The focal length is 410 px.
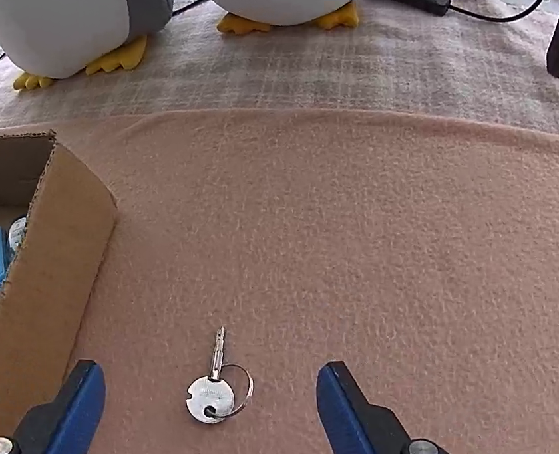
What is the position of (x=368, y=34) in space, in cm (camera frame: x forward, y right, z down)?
(26.1, 6.6, -13.4)

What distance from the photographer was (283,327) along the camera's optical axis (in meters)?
0.18

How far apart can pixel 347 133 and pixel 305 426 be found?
0.488ft

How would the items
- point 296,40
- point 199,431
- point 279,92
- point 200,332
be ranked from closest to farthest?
point 199,431 < point 200,332 < point 279,92 < point 296,40

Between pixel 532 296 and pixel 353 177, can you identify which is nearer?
pixel 532 296

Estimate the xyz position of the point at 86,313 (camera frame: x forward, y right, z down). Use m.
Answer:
(0.198, -0.102, 0.046)

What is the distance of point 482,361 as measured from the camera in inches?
6.02

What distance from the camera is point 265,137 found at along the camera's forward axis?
0.23m

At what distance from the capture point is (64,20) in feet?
0.84

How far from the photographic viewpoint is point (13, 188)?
0.733 ft

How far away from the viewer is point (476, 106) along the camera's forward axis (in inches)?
8.55

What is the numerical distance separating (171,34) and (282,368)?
279 millimetres

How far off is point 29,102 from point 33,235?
0.24 metres

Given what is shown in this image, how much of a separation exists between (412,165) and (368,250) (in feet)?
0.17

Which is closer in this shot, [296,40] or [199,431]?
[199,431]

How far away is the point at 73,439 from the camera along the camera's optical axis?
0.07 m

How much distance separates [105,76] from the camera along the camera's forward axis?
302 millimetres

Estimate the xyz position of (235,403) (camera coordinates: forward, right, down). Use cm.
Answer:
(16.4, -1.7, 7.5)

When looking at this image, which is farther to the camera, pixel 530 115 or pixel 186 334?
pixel 530 115

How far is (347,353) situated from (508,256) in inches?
3.52

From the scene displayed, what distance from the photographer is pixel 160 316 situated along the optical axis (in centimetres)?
19.0

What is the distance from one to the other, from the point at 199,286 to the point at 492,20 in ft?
0.90

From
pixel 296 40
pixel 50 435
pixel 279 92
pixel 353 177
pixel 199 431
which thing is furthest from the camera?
pixel 296 40
